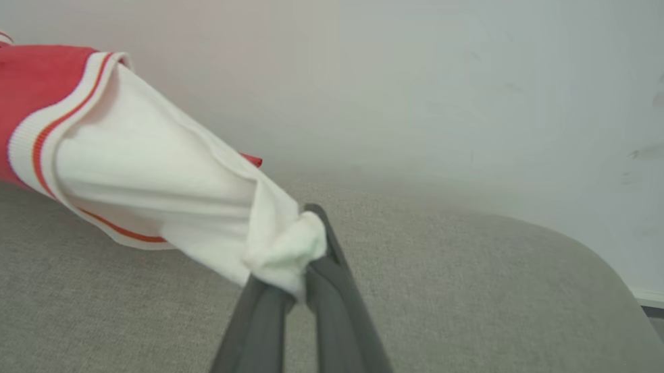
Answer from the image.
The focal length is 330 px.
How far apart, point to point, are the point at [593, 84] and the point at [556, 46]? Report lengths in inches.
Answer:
3.1 inches
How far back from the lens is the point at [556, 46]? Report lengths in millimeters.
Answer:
390 millimeters
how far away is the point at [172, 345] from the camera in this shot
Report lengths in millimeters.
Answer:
191 millimeters
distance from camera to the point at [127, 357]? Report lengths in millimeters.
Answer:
180 millimeters
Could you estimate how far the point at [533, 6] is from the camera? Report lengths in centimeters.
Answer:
36.3 centimeters
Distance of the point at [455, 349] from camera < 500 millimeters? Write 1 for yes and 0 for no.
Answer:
1
